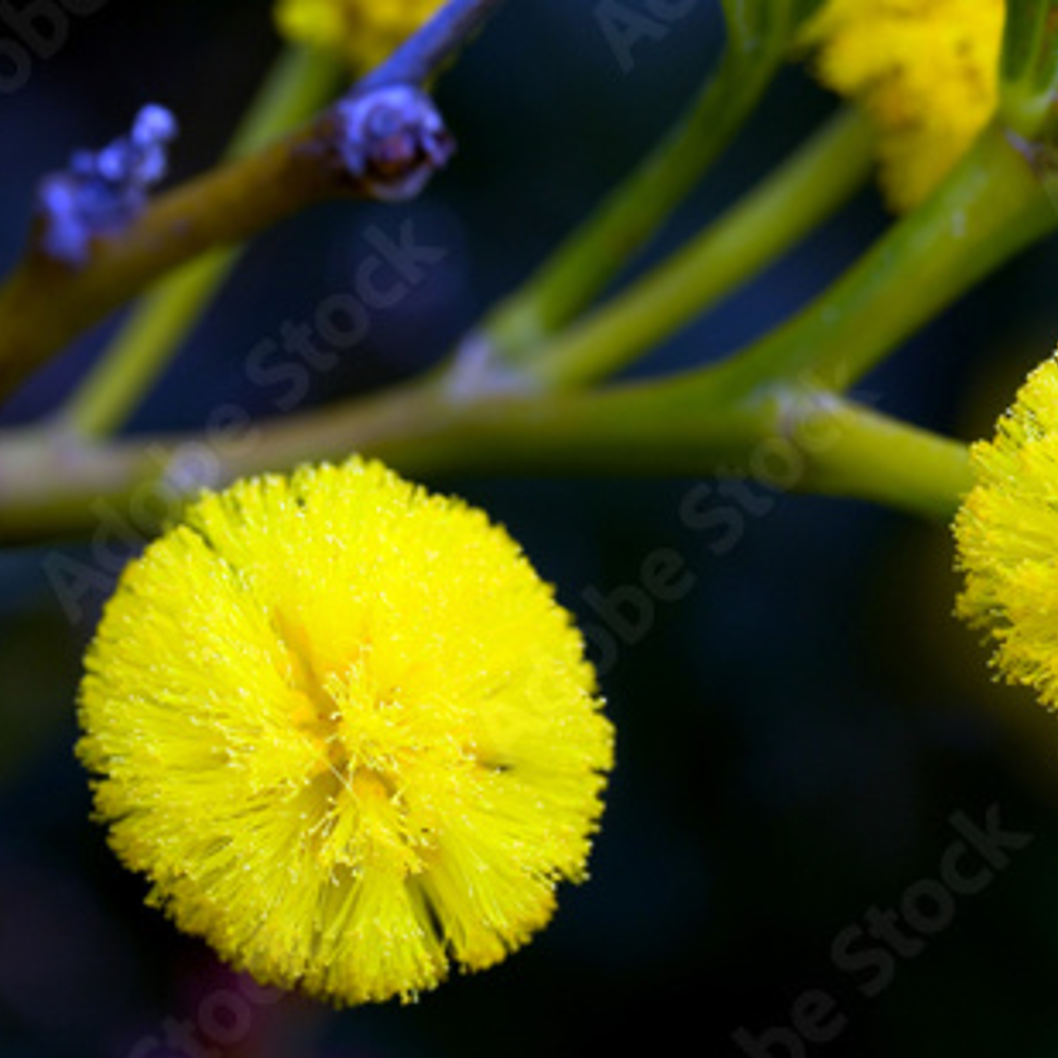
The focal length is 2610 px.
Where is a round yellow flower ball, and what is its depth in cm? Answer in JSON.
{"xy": [347, 734], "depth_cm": 6.3}
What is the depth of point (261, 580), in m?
0.063
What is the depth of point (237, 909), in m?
0.062
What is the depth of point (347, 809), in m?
0.063
